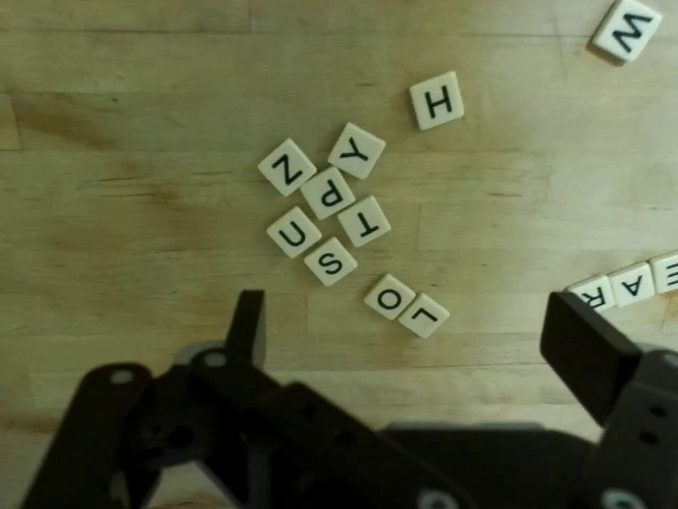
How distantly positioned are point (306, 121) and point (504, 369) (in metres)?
0.167

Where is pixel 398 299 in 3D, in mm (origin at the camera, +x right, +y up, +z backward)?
(28, -22, -252)

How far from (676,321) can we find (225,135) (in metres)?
0.242

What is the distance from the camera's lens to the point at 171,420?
0.109m

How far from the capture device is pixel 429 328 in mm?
261

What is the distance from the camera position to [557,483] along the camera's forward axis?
3.32 inches

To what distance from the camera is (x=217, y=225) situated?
23.4 cm

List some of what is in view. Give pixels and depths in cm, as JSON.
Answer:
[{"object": "word", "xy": [631, 284], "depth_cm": 25.9}]

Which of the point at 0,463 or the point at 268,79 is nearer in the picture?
the point at 268,79

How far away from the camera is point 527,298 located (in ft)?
0.862

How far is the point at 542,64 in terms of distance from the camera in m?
0.216

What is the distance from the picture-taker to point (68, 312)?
9.69 inches

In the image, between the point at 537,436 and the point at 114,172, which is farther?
the point at 114,172

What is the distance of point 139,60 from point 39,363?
163mm

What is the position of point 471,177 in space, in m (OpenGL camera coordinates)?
(0.058, 0.034, -0.234)

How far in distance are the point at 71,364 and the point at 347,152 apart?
0.582 feet

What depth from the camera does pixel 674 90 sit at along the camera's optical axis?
0.738ft

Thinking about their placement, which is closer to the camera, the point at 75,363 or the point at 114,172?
the point at 114,172
